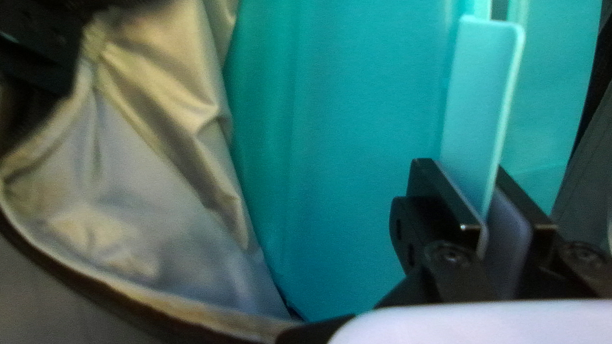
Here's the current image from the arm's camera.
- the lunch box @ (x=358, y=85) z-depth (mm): 180
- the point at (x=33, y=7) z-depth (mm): 159
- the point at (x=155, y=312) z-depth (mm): 160
